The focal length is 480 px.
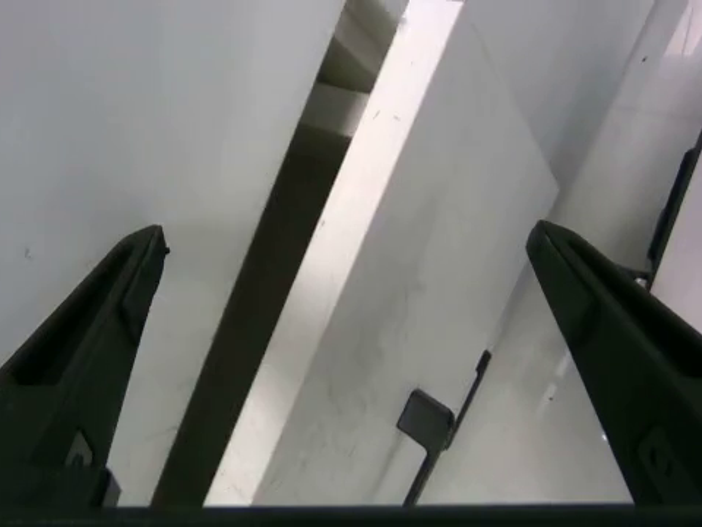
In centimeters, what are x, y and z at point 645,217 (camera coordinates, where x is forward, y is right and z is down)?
(56.3, 33.2, -5.2)

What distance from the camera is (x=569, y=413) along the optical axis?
0.554m

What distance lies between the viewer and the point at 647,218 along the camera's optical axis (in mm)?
563

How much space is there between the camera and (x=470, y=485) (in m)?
0.586

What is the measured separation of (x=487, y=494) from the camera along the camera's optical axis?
0.578 m

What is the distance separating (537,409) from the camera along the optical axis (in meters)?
0.571

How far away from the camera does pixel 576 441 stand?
54.5cm

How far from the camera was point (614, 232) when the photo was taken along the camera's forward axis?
1.879 feet

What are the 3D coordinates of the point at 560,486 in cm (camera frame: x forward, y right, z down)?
(54.4, 23.4, 24.9)

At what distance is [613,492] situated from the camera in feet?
1.700

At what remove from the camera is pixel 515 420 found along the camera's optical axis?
1.893 feet
